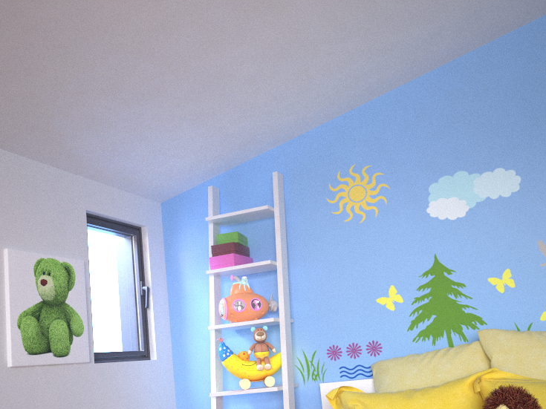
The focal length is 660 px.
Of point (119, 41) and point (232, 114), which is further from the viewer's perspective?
point (232, 114)

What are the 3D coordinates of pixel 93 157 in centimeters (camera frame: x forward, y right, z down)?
(287, -78, -20)

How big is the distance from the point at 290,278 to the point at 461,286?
822mm

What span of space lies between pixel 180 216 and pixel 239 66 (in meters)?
1.20

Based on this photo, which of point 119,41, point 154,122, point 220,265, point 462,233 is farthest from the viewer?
point 220,265

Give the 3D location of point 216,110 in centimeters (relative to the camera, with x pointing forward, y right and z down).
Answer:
(284, -24, -40)

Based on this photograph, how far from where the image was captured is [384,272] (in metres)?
3.06

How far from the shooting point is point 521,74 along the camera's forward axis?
2991 mm

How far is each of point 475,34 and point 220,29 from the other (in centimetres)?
127

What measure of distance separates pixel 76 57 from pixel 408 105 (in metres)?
1.62

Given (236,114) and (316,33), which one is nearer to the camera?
(316,33)

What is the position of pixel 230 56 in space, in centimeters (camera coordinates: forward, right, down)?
(249, -16, -55)

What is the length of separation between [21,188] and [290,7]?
1.27 meters

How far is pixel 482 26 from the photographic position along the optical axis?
115 inches

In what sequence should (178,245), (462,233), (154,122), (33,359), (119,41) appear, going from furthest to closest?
(178,245)
(462,233)
(154,122)
(33,359)
(119,41)

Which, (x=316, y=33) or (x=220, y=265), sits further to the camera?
(x=220, y=265)

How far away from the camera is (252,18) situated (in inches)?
91.1

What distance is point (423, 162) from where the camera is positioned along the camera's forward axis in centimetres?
309

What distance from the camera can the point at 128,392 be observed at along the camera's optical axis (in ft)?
9.84

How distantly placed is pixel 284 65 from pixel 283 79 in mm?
109

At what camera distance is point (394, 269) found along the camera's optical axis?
305cm

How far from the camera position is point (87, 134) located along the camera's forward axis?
2678 mm

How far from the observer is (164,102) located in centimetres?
264
